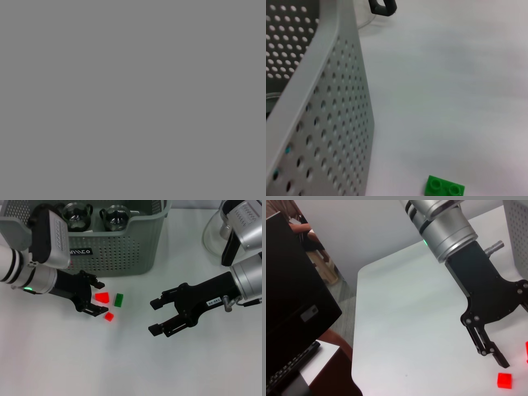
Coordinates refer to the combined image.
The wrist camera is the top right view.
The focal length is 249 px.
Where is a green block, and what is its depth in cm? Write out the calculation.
Pixel: (445, 187)
Edge pixels: (425, 185), (463, 185)
Size in the image = 463 - 425 = 38 px
Physical size ≈ 3.2 cm
Distance from the camera = focal length × physical size / size in the image = 249 × 3.2 / 38 = 21.0 cm
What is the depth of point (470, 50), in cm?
34.2
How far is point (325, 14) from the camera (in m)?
0.117
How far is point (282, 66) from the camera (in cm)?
26.6
